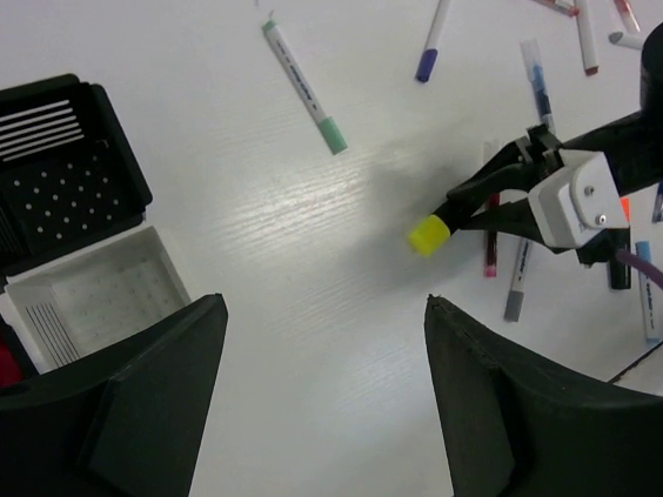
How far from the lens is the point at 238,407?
1.182 feet

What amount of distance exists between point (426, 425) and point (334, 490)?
0.329 ft

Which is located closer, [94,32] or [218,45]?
[94,32]

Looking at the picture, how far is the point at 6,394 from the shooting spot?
76 millimetres

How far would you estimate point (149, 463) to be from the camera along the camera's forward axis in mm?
95

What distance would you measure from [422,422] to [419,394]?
2.6cm

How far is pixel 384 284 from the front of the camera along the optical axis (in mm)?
414

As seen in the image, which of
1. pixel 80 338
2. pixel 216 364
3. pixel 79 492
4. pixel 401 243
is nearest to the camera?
pixel 79 492

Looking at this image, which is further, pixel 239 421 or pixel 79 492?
pixel 239 421

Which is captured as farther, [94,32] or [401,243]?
[401,243]

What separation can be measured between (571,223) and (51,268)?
0.952 ft

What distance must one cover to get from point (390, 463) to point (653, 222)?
17.22 inches

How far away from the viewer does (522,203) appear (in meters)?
0.387

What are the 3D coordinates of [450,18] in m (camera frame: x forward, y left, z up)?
(0.462, -0.121, 0.233)

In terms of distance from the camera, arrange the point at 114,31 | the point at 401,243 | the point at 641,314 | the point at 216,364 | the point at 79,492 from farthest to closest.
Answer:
the point at 641,314 → the point at 401,243 → the point at 114,31 → the point at 216,364 → the point at 79,492

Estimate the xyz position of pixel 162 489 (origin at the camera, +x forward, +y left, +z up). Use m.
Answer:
(0.102, 0.037, -0.053)

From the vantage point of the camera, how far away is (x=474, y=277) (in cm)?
45.0

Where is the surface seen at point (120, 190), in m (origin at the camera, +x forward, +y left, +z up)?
(0.339, 0.154, 0.042)

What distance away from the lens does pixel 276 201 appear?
383 mm

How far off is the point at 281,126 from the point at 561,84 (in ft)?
1.106

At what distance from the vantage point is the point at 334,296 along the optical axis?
39.6 centimetres

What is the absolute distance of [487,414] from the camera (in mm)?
87

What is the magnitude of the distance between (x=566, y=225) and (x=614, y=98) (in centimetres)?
37.5
